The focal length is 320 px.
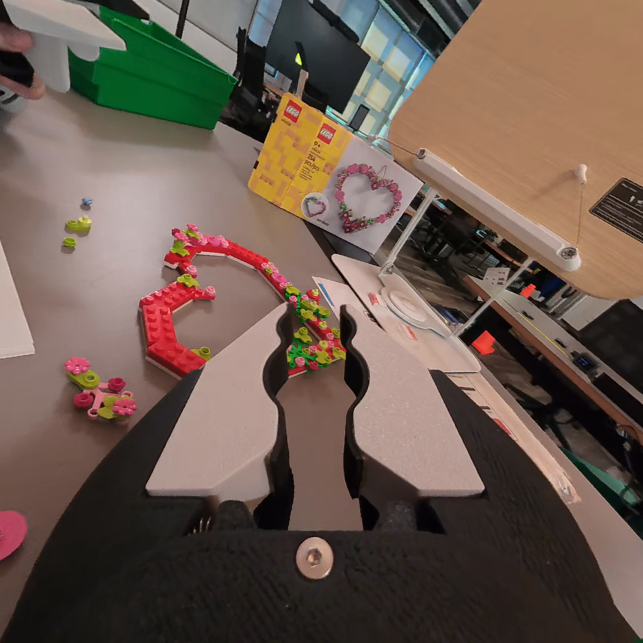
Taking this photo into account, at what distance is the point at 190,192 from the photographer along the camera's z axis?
1.292 feet

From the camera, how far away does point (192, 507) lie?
59 millimetres

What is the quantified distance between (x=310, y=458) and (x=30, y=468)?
0.131 m

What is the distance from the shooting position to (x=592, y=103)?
1.101ft

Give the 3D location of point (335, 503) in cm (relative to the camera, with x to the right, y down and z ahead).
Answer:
(0.8, 10.4, 17.8)

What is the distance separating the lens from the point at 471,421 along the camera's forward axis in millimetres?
78

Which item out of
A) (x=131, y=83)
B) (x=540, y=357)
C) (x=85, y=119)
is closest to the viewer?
(x=85, y=119)

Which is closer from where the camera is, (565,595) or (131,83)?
(565,595)

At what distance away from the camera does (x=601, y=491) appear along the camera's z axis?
1542 mm

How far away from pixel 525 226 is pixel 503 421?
0.208 meters

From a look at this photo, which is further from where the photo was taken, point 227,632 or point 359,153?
point 359,153

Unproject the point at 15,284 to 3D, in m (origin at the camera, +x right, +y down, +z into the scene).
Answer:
(-0.174, -0.020, 0.181)

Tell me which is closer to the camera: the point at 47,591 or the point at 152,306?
the point at 47,591

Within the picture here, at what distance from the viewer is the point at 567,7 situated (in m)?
0.352

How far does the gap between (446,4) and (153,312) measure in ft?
22.607

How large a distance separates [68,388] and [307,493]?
5.23 inches

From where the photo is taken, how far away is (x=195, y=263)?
28.6 cm

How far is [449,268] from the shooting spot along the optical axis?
4.502 m

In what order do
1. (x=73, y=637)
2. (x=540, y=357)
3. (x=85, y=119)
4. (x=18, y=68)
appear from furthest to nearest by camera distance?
(x=540, y=357), (x=85, y=119), (x=18, y=68), (x=73, y=637)

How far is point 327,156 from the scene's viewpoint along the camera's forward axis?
488 mm

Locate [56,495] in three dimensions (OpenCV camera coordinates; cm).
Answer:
(-10.3, 6.8, 12.0)

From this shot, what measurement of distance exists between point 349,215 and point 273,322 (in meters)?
0.466

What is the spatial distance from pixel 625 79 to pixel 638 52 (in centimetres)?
2.5
